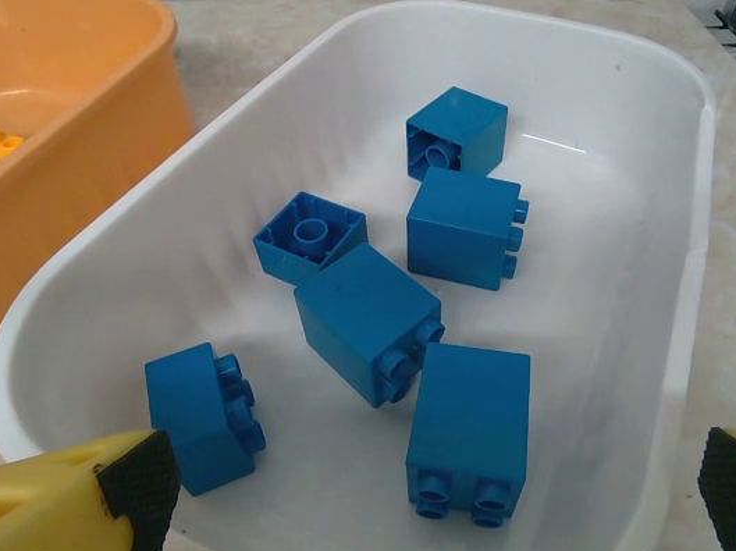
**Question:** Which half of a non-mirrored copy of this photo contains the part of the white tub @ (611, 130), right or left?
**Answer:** right

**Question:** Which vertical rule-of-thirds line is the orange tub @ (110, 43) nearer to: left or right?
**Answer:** left

